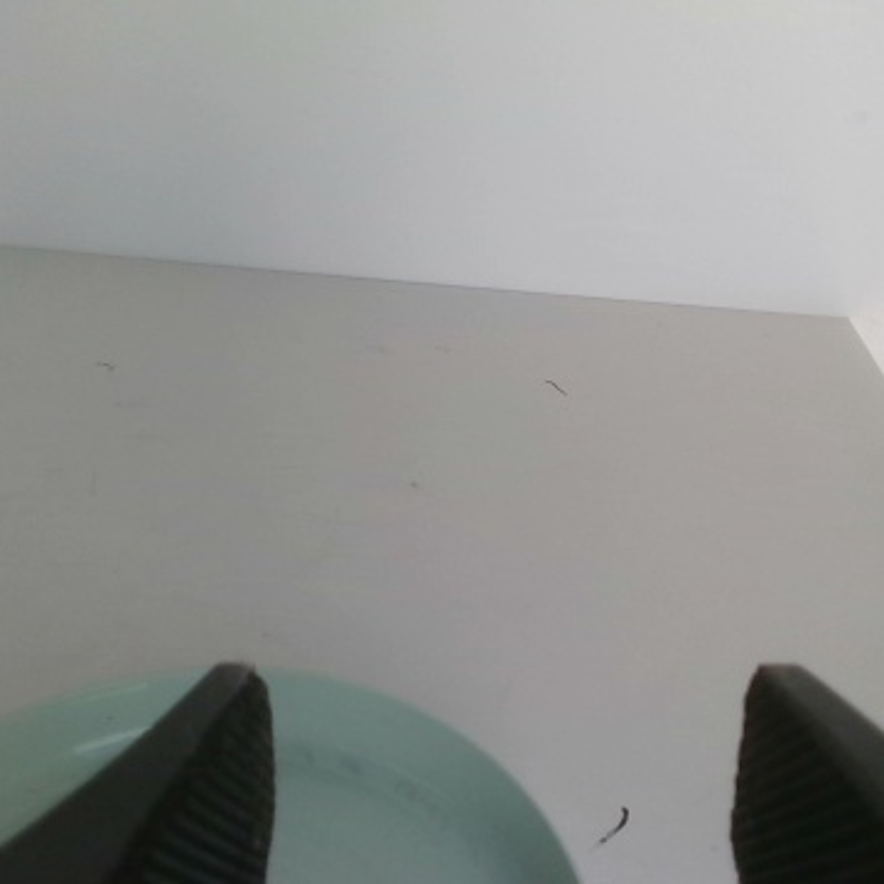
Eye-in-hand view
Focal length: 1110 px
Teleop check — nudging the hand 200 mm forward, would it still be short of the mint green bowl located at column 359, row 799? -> No.
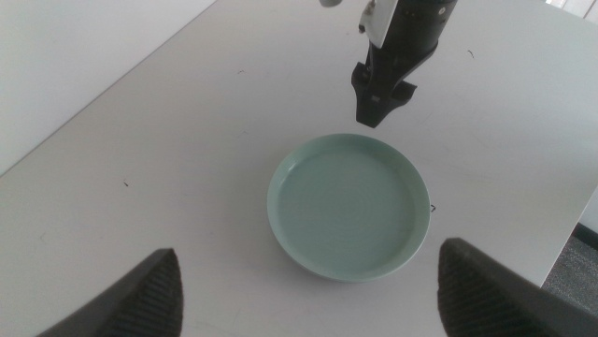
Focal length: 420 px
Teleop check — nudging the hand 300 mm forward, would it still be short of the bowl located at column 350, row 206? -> Yes.
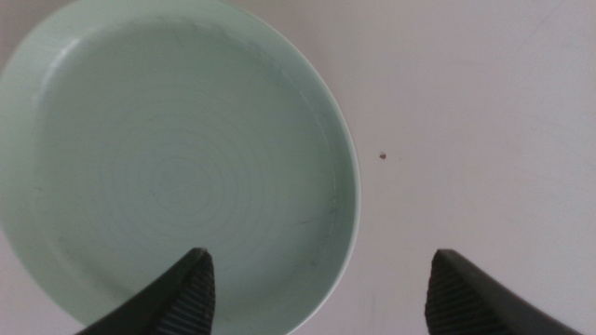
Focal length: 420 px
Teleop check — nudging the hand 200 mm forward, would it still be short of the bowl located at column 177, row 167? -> No.
